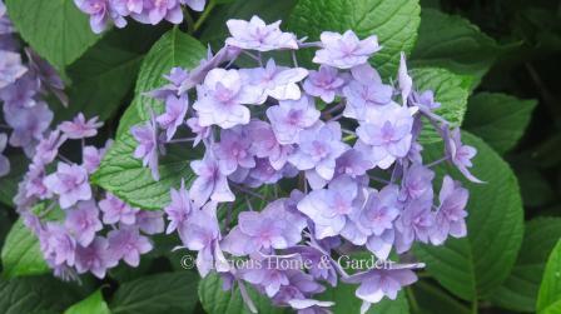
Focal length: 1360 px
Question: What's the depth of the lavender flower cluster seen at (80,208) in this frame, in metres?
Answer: Maybe 0.861 metres.

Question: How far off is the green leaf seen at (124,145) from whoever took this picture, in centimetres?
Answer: Estimated at 77.7 centimetres.

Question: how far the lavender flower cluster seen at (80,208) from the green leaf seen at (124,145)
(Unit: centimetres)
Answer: Looks like 10.0 centimetres.

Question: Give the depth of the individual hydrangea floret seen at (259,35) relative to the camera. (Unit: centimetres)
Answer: Depth: 72.0 centimetres.

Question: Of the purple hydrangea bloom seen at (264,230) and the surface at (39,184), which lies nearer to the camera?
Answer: Pretty sure it's the purple hydrangea bloom seen at (264,230).

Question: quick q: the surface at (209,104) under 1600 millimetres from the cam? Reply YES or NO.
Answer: YES.

